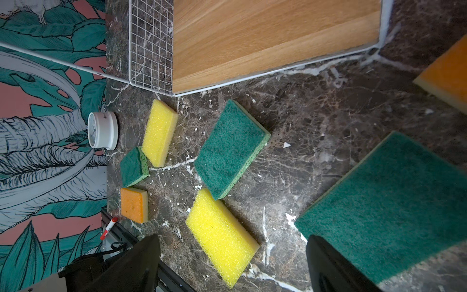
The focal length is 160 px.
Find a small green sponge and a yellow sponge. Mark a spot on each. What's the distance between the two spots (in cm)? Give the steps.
Small green sponge: pixel (237, 139), depth ≈ 21.2 cm
Yellow sponge: pixel (229, 245), depth ≈ 22.1 cm
Gap across the image ≈ 13.4 cm
Depth gap = 22.1 - 21.2 = 0.9 cm
Total distance = √(gap across the image² + depth gap²) = √(13.4² + 0.9²) = 13.4 cm
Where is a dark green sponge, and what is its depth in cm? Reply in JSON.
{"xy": [390, 216], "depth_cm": 12.6}
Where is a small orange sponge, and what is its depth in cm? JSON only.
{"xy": [133, 197], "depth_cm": 40.5}
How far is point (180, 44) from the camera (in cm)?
29.1
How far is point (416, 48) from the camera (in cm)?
12.9
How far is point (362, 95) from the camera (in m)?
0.15
